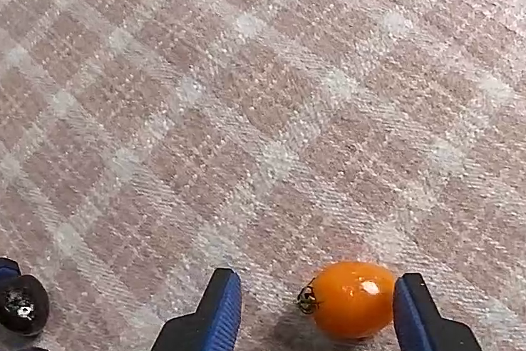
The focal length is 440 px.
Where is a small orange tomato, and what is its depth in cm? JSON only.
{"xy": [346, 299], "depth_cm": 12.6}
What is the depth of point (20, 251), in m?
0.153
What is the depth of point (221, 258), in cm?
15.0
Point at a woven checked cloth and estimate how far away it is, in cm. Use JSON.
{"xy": [184, 63], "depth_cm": 17.5}
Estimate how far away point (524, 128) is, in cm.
16.1
